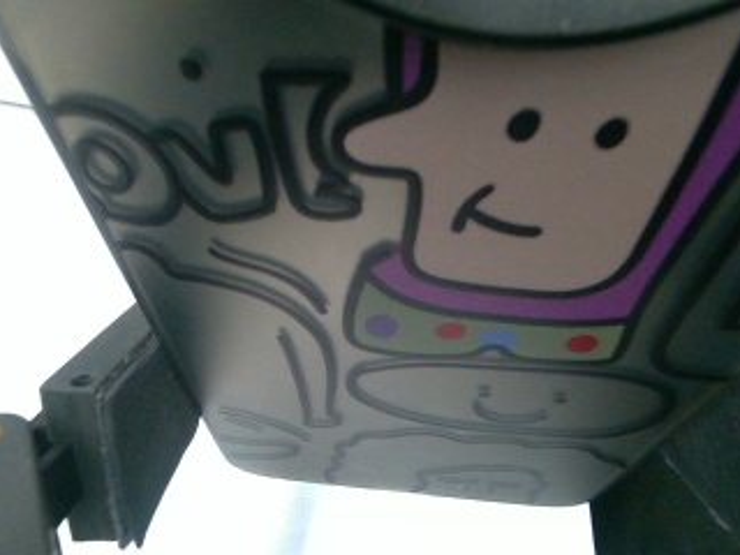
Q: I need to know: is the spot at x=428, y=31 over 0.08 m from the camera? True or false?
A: False.
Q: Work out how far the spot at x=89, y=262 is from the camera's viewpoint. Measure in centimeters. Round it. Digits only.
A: 20
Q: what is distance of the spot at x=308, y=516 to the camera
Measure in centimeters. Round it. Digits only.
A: 15
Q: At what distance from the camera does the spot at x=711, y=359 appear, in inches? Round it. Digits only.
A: 2
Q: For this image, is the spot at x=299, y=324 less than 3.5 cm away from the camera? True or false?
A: False.
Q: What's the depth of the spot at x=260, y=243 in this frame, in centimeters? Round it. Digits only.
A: 5
